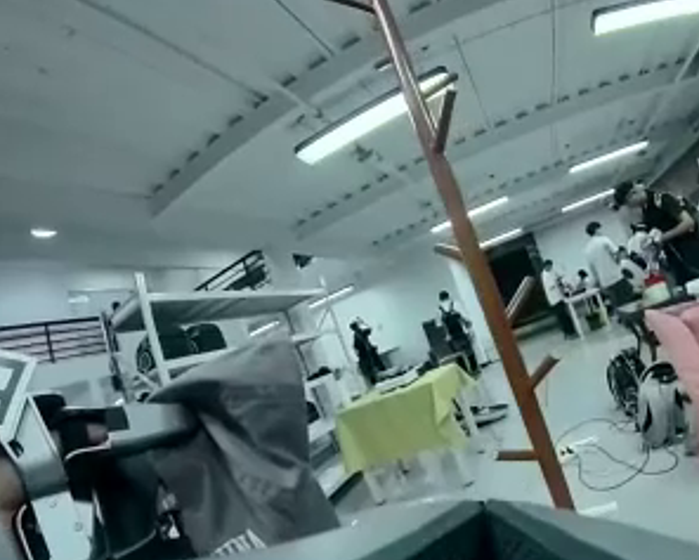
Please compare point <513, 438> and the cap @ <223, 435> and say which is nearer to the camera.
the cap @ <223, 435>

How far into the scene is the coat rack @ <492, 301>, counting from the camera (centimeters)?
46.0 centimeters

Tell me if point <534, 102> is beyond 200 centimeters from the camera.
yes

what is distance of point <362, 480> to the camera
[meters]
2.819 meters

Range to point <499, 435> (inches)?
96.0 inches

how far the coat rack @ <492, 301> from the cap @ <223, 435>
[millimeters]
359 millimeters

